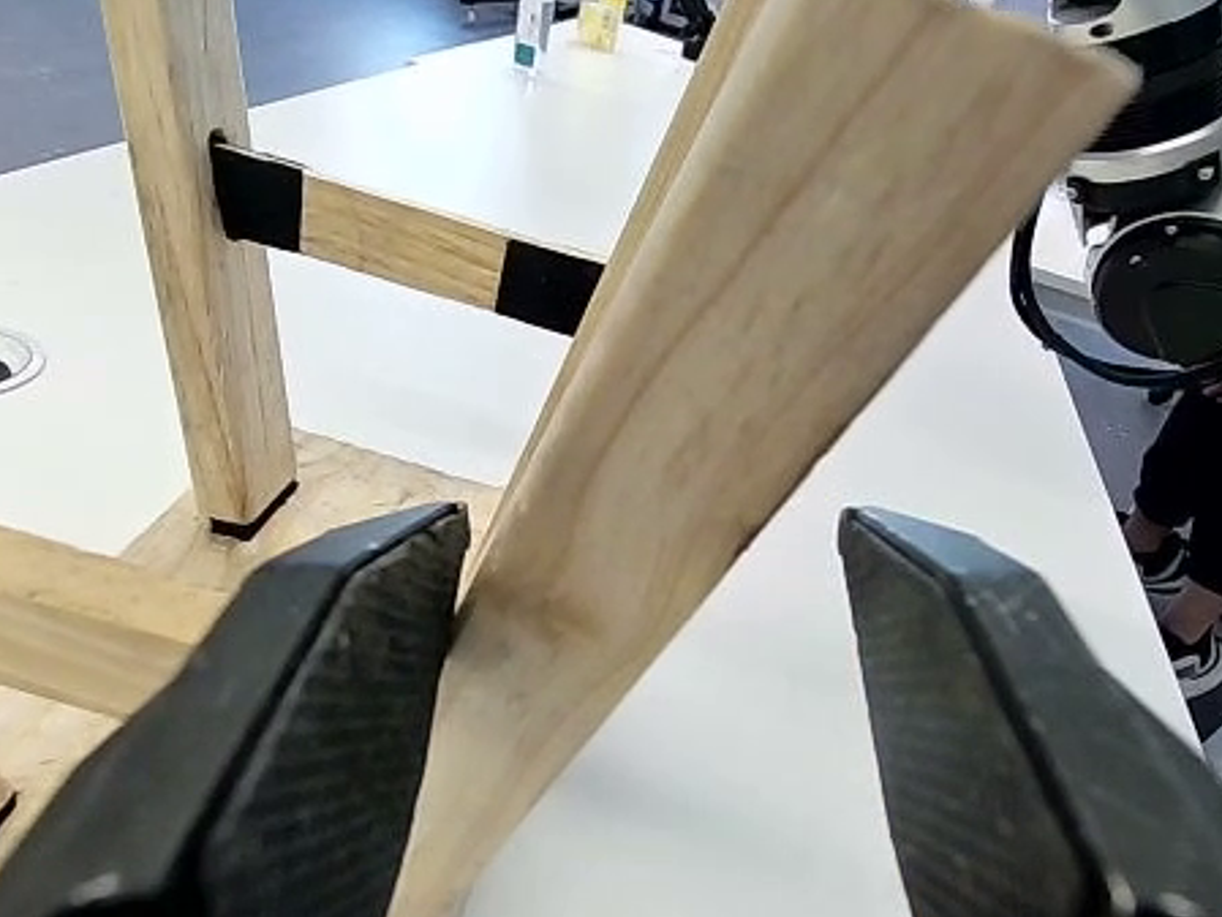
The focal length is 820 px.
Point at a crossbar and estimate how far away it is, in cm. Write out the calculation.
Location: (387, 246)
Opposite edges: (383, 278), (407, 205)
Span in pixels = sqrt((407 - 383)**2 + (278 - 205)**2) = 77 px
Real span ~ 2.1 cm
Distance = focal length * real span / span in pixels = 820 * 2.1 / 77 = 22.4 cm
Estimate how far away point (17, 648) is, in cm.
11.4
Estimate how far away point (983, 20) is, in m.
0.061
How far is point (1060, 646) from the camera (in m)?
0.066
